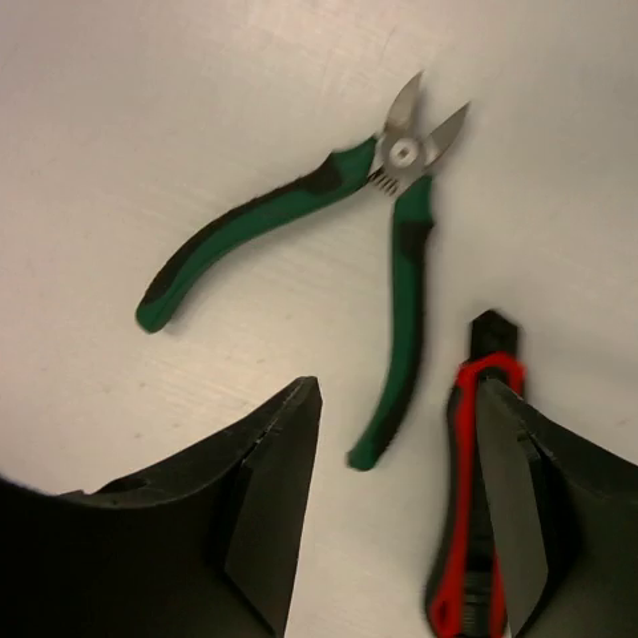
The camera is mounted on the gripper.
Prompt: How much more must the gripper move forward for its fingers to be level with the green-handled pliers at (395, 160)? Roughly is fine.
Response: 9 centimeters

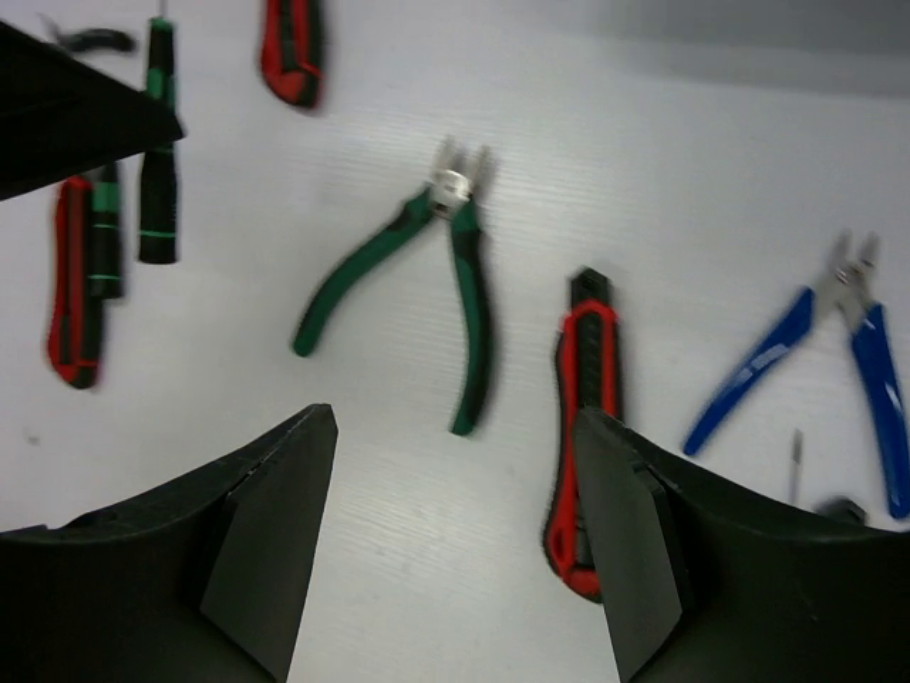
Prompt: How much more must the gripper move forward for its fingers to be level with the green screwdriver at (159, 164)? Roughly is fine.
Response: 13 centimeters

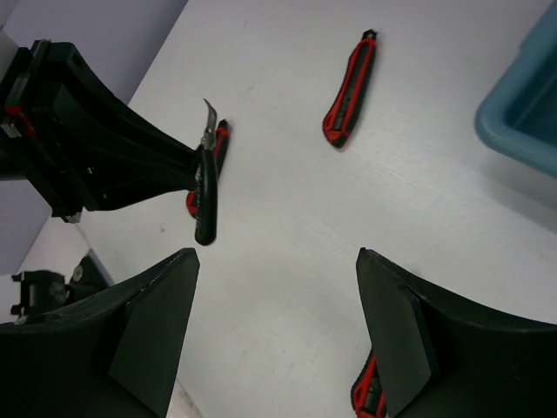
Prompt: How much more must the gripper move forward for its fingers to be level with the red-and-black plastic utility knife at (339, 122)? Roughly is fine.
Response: 28 centimeters

